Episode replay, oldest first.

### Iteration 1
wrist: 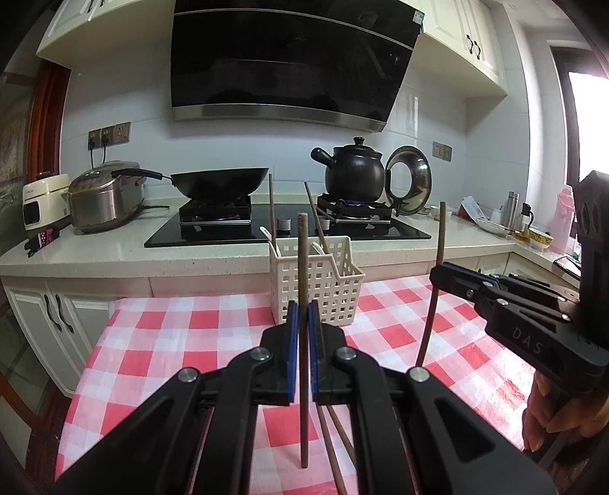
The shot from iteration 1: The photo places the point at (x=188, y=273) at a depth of forty-three centimetres.

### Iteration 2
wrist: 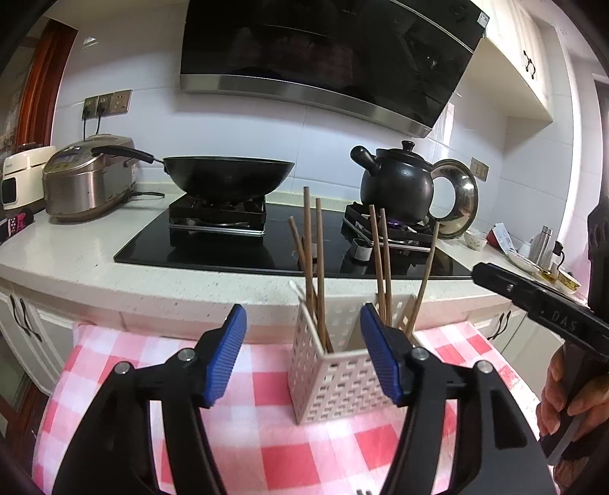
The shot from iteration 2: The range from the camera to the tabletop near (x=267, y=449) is nineteen centimetres.

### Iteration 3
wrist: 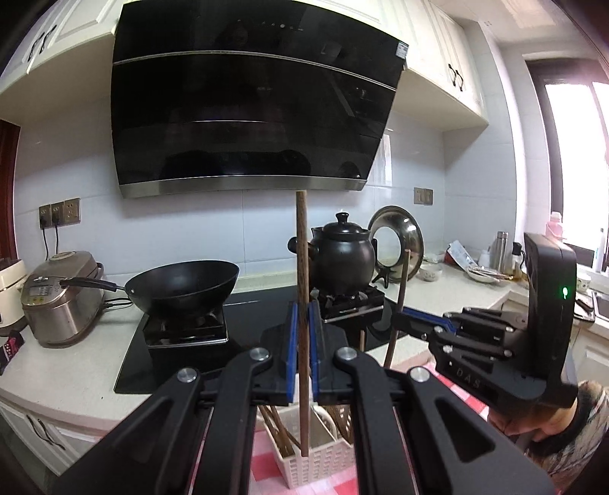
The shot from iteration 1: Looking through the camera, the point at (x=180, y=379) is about six centimetres away.
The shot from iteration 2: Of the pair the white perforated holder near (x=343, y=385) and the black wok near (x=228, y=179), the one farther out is the black wok.
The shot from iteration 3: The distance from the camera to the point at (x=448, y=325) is sixteen centimetres.
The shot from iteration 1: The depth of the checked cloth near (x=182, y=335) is thirty-five centimetres.
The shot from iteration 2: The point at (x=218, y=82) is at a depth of fifty-five centimetres.
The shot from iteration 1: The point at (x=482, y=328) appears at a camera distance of thirty-eight centimetres.
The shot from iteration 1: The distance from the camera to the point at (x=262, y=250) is forty-nine centimetres.
